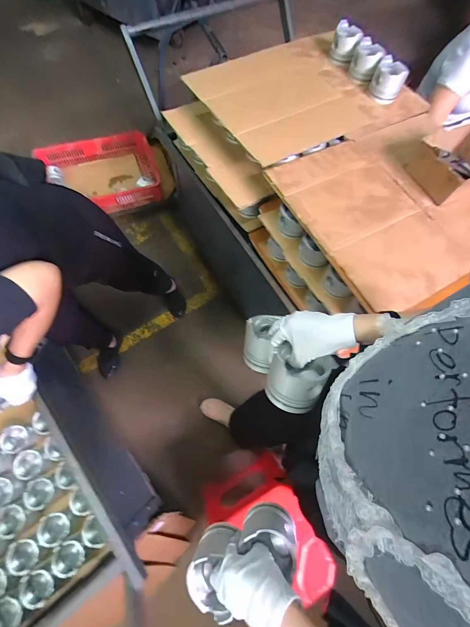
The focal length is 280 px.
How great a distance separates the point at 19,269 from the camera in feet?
1.687

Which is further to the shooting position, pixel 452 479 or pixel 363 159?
pixel 363 159

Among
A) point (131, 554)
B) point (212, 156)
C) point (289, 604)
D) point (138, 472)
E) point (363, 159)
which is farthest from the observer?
point (138, 472)

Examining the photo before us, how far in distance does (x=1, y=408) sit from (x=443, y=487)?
827 mm

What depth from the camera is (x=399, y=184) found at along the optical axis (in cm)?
75.8

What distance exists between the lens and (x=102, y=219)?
31.89 inches

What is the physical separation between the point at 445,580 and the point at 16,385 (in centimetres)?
79.2

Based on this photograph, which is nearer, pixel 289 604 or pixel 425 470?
pixel 425 470

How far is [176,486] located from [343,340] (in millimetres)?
1171

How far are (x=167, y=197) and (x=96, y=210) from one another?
89.9cm

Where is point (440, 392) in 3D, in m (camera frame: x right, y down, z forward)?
(0.168, 0.065, 0.230)

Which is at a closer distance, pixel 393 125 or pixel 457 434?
pixel 457 434

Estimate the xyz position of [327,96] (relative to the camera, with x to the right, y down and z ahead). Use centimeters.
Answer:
(28.0, -65.9, 85.2)

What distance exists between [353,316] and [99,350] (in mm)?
1290

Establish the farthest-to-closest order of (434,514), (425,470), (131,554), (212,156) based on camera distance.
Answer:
(212,156)
(131,554)
(425,470)
(434,514)

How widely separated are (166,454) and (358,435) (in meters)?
1.189

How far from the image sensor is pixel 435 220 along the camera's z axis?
0.718 m

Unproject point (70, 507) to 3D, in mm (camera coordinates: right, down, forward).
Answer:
(-560, 662, 954)

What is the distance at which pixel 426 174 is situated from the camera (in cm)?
76.6

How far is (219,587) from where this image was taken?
0.405m

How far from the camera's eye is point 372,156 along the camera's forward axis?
0.784 m

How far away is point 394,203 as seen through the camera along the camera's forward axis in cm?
71.8

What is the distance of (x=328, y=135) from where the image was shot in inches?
36.40
